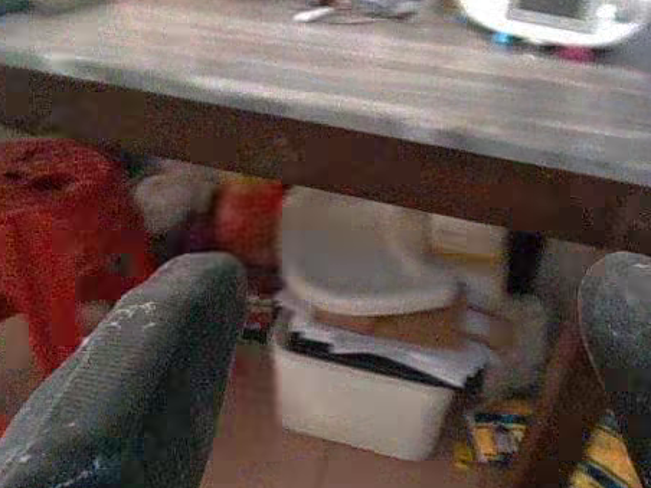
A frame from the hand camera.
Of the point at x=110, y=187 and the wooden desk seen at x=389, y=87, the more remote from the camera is the point at x=110, y=187.
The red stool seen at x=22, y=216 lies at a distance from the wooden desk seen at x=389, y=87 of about 51.6 centimeters.
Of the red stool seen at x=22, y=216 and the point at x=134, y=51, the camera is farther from the red stool seen at x=22, y=216.
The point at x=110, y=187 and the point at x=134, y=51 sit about 36.8 centimeters from each other.
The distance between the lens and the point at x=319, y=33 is 70.1 centimeters.
